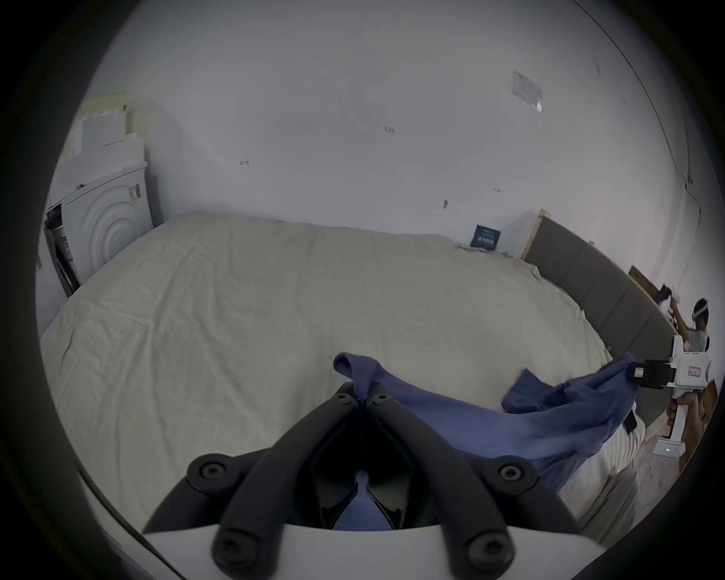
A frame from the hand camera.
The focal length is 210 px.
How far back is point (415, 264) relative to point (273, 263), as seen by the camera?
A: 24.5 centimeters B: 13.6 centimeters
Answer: B
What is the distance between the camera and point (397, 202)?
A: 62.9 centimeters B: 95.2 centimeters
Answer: B
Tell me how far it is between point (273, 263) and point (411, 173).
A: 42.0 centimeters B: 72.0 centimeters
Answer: B
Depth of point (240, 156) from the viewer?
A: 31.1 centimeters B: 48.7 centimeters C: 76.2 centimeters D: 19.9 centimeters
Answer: C
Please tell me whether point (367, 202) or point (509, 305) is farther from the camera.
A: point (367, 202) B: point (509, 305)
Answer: A
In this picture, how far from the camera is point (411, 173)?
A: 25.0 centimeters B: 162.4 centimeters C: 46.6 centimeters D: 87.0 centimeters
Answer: D
